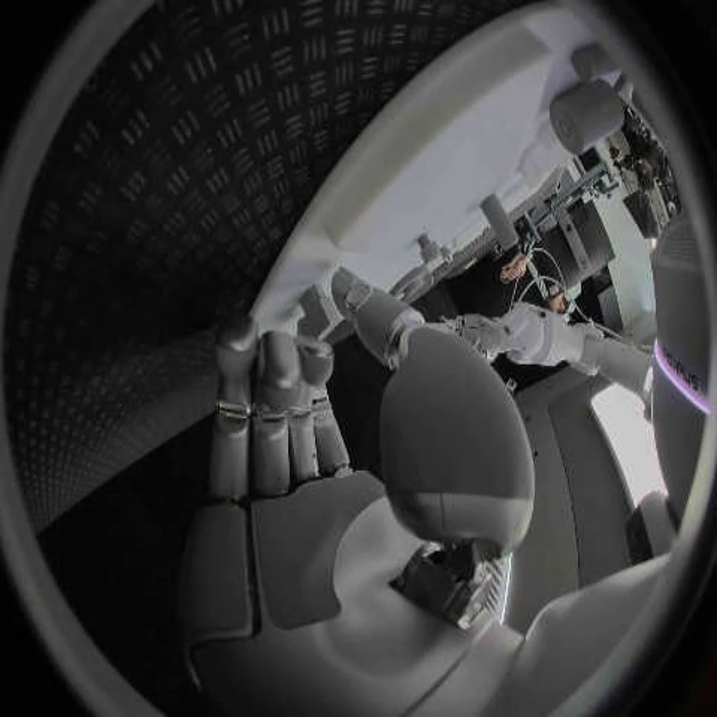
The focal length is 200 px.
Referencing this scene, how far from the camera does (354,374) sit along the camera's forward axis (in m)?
1.022

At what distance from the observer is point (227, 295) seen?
0.086 meters

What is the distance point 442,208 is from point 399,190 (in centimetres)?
5.6

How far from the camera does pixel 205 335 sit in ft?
0.322

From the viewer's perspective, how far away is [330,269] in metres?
0.121

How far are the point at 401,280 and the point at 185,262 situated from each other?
258 millimetres

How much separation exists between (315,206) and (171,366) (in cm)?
11.1

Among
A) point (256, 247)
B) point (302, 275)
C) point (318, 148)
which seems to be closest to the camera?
point (318, 148)

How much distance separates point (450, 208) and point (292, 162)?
10.1cm

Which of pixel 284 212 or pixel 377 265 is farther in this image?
pixel 377 265

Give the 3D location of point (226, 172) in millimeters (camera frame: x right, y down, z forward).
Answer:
(-35, -41, 40)

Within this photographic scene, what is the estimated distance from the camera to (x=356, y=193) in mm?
63

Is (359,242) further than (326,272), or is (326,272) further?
(326,272)

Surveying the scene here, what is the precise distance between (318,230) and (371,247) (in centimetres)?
2.7

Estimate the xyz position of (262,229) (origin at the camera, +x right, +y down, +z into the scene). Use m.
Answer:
(-0.035, -0.040, 0.068)

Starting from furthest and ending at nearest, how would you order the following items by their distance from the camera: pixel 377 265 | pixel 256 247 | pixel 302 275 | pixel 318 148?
1. pixel 377 265
2. pixel 302 275
3. pixel 256 247
4. pixel 318 148

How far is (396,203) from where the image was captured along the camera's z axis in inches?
2.78

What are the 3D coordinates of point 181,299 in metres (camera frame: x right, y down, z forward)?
(-0.071, -0.019, 0.065)

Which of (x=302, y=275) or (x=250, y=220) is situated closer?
(x=250, y=220)

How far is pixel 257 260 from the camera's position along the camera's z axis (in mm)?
82

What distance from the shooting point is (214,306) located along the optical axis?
0.085 metres

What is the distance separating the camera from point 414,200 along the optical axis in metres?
0.076

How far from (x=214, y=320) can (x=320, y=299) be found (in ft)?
0.205
